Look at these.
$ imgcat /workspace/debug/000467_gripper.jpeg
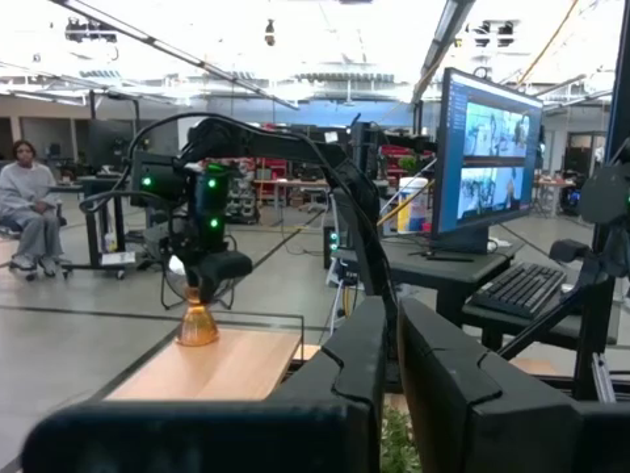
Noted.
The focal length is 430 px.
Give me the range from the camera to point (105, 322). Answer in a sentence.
From the lens, point (105, 322) is about 257 centimetres away.
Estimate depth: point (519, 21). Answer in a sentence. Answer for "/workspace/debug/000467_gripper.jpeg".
The image puts point (519, 21) at a depth of 360 centimetres.
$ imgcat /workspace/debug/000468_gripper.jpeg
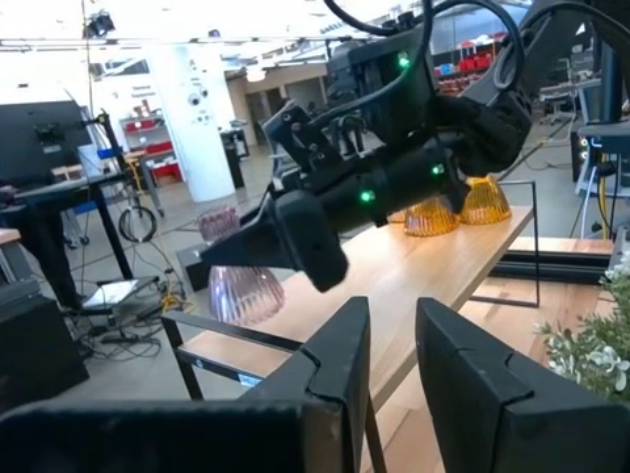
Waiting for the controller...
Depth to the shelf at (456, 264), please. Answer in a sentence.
The depth at the shelf at (456, 264) is 41 centimetres.
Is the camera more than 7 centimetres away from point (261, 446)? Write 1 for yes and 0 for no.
0
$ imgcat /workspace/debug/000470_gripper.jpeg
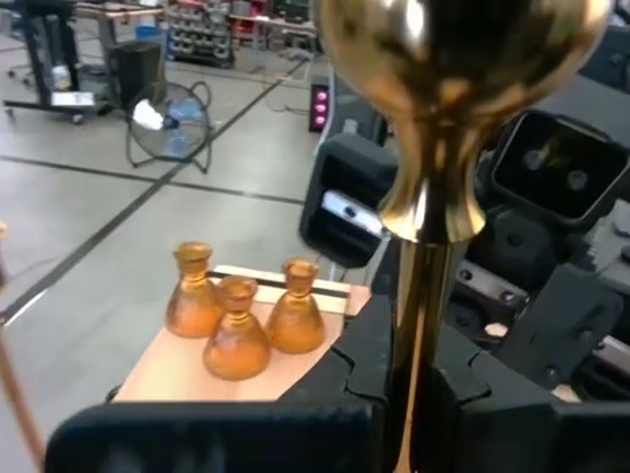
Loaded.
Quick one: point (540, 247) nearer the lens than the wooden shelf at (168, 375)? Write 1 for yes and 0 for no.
1
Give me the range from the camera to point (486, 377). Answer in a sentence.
In camera coordinates, point (486, 377) has a depth of 6 centimetres.
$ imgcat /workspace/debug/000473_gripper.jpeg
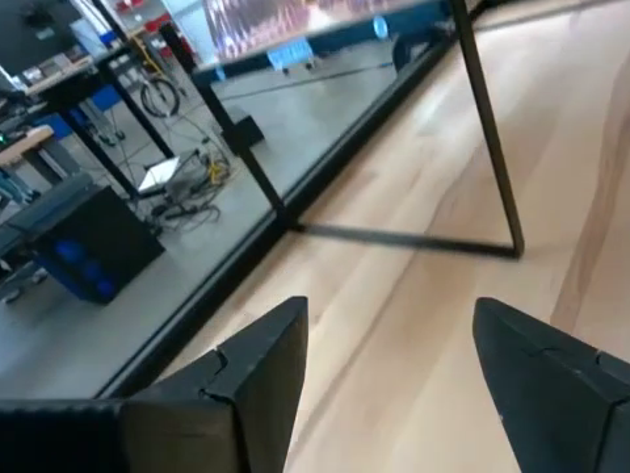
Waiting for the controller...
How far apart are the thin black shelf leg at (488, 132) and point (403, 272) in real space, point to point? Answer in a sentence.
In the real scene, the thin black shelf leg at (488, 132) and point (403, 272) are separated by 11 centimetres, point to point.
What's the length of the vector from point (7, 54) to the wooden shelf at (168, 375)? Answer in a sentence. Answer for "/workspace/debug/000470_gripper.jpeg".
Measured in 3D, the distance from point (7, 54) to the wooden shelf at (168, 375) is 602 centimetres.
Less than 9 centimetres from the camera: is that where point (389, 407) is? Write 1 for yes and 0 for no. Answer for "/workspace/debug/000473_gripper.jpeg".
0
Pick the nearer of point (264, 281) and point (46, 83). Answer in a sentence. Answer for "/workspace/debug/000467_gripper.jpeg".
Of point (264, 281) and point (46, 83), the one in front from the camera's view is point (264, 281).
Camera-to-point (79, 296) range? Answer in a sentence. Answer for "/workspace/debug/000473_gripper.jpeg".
Relative to the camera, point (79, 296) sits at a depth of 238 centimetres.
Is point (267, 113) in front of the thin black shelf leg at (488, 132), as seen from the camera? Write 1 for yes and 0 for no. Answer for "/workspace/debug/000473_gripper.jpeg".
0
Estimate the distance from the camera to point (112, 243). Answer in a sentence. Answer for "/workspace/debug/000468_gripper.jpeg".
The estimated depth of point (112, 243) from the camera is 331 centimetres.
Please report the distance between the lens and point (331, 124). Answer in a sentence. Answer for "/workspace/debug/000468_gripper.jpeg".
As far as I can tell, point (331, 124) is 31 centimetres from the camera.
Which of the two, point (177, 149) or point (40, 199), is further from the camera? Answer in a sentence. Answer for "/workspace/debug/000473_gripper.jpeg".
Of point (177, 149) and point (40, 199), the camera is farther from point (177, 149).
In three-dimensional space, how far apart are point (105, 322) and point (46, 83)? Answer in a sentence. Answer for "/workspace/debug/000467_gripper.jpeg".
A string stretched from point (105, 322) to point (46, 83) would measure 312 centimetres.
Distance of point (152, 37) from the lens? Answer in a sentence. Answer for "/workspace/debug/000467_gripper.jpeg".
The range from the camera to point (152, 37) is 395 centimetres.
